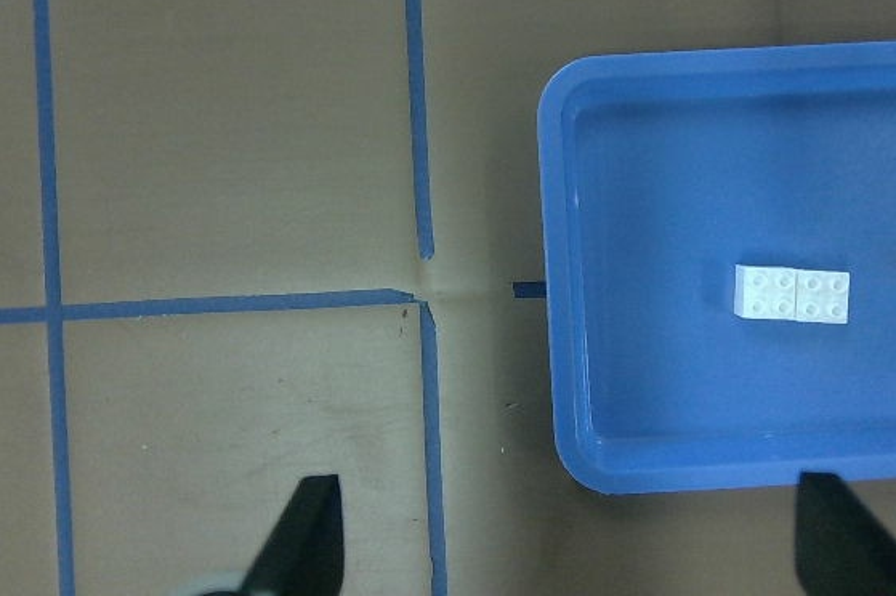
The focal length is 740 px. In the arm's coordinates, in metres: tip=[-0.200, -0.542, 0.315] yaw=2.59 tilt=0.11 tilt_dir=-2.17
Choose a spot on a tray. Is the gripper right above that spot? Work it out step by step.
Tray: at (552, 292)
Where the gripper would land: (533, 305)
Gap right in the image ~ 0.011 m
Gap up in the image ~ 0.011 m
Image right, in the arm's axes = (cos(yaw), sin(yaw)) = (cos(2.59), sin(2.59)) = (-0.852, 0.524)
Image up, in the arm's axes = (-sin(yaw), cos(yaw)) = (-0.524, -0.852)
Move = gap right * image right + gap up * image up = 0.011 * (-0.852, 0.524) + 0.011 * (-0.524, -0.852) = (-0.015, -0.004) m
New position = tip + move = (-0.200, -0.542) + (-0.015, -0.004) = (-0.215, -0.546) m
Distance to move = sqrt((-0.015)**2 + (-0.004)**2) = 0.016 m
Lined up (within 0.02 m)? 0.016 < 0.02, so yes
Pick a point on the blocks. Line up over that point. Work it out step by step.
Blocks: at (792, 292)
Where the gripper would land: (533, 305)
Gap right in the image ~ 0.161 m
Gap up in the image ~ 0.009 m
Image right, in the arm's axes = (cos(yaw), sin(yaw)) = (cos(2.59), sin(2.59)) = (-0.852, 0.524)
Image up, in the arm's axes = (-sin(yaw), cos(yaw)) = (-0.524, -0.852)
Move = gap right * image right + gap up * image up = 0.161 * (-0.852, 0.524) + 0.009 * (-0.524, -0.852) = (-0.142, 0.077) m
New position = tip + move = (-0.200, -0.542) + (-0.142, 0.077) = (-0.342, -0.465) m
Distance to move = sqrt((-0.142)**2 + 0.077**2) = 0.162 m
Lined up already (within 0.02 m)? 0.162 >= 0.02, so no
